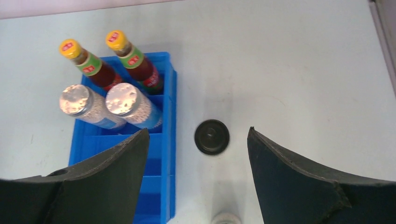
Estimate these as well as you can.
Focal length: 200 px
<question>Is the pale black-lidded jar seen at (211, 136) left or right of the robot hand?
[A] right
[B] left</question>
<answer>[A]</answer>
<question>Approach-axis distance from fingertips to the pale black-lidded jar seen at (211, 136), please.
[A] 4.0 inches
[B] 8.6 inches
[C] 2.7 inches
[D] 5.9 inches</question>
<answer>[A]</answer>
